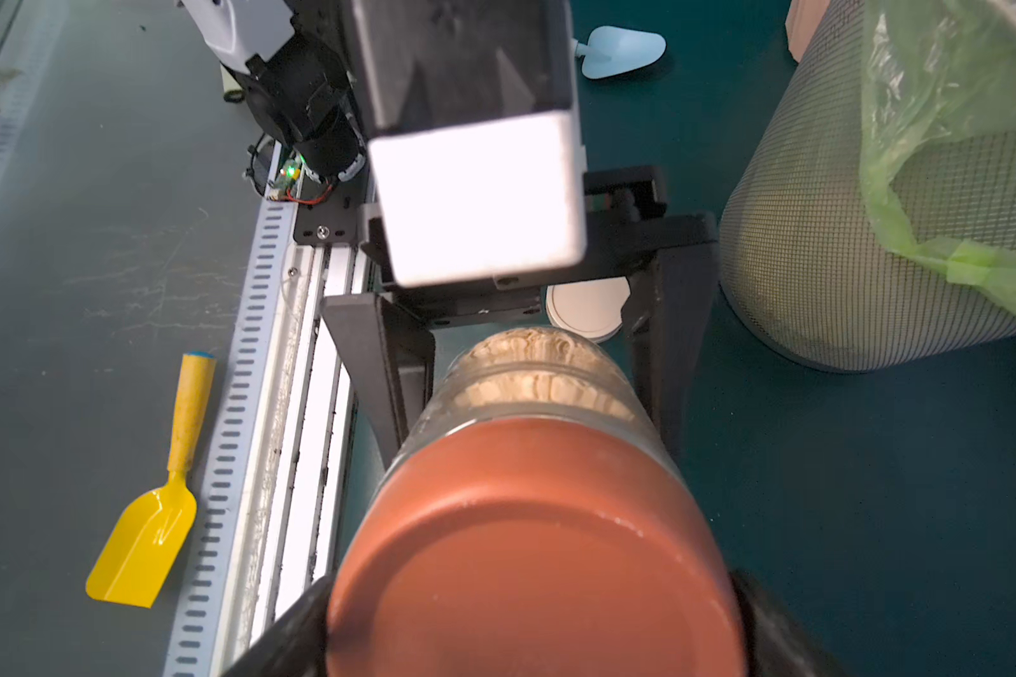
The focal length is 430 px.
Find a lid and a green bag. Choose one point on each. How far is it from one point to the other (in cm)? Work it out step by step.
Lid: at (533, 616), depth ≈ 7.6 cm
Green bag: at (970, 67), depth ≈ 15.4 cm
Gap in the image plane ≈ 21.3 cm
Depth gap = 15.4 − 7.6 = 7.8 cm
Distance = √(gap in the image plane² + depth gap²) = √(21.3² + 7.8²) = 22.7 cm
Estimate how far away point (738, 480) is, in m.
0.375
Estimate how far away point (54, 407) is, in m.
0.436
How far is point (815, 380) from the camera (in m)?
0.394
